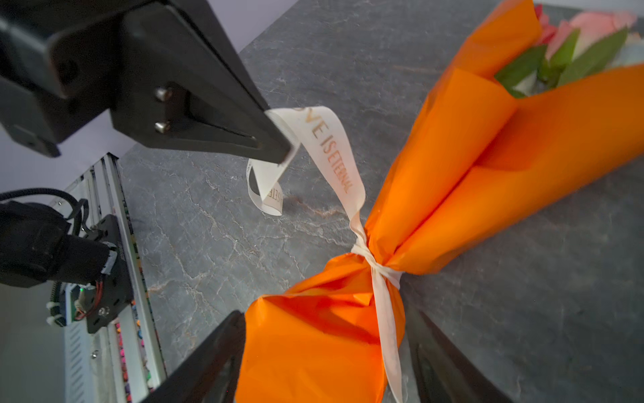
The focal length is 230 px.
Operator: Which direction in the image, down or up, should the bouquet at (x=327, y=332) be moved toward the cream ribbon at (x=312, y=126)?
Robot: up
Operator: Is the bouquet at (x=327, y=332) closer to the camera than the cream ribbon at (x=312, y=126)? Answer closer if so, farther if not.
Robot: farther
